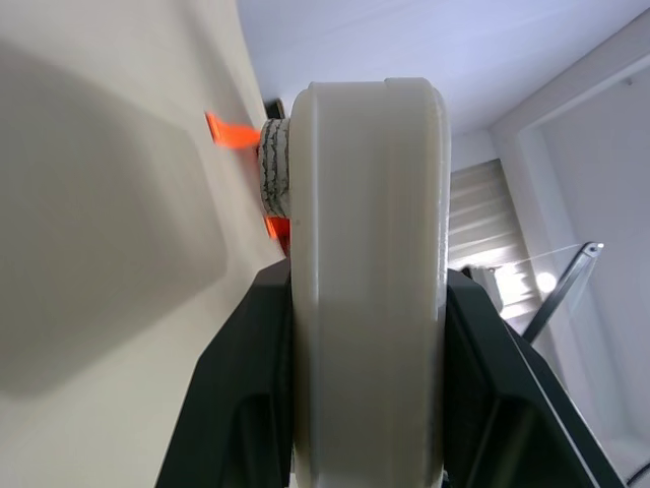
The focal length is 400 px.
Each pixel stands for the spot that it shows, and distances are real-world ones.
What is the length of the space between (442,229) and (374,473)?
4.4cm

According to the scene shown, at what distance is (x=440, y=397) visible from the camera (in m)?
0.07

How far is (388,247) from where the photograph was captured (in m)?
0.07

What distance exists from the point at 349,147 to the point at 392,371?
0.04 meters

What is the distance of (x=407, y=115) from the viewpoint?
0.07 m

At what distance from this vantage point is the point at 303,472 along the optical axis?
0.07m

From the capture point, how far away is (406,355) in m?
0.07

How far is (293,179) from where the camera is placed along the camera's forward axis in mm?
70

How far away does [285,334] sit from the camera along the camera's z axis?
0.06 m

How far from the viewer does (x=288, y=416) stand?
6.3cm

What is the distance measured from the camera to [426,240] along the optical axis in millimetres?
66

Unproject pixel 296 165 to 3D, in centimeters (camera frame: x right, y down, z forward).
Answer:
(-0.5, -1.4, 6.9)

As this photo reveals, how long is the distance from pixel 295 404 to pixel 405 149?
0.05m

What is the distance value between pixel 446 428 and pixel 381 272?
29 mm

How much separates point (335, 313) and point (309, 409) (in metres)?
0.02

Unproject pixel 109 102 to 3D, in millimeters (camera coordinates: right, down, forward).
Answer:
(-76, -51, 140)

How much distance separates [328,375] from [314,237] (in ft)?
0.08

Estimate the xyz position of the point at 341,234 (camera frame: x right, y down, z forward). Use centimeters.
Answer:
(0.3, -0.2, 6.7)
